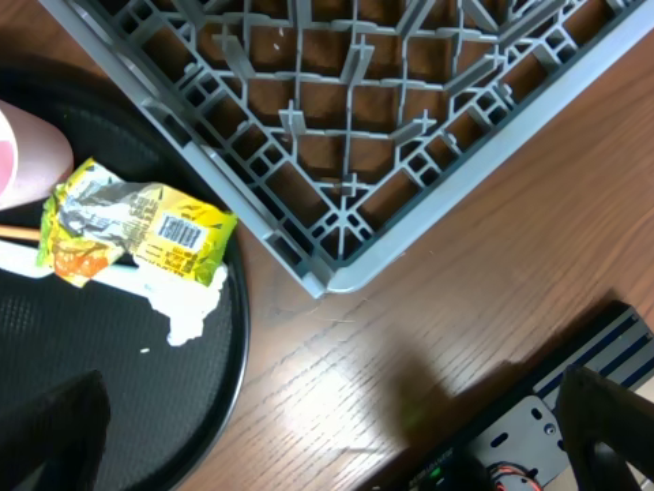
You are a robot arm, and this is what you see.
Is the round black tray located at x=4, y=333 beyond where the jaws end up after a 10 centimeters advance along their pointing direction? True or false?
true
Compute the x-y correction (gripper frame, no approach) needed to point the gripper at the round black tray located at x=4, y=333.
left: 25.4 centimeters, then down: 13.2 centimeters
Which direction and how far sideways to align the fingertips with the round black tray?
left: 25.4 centimeters
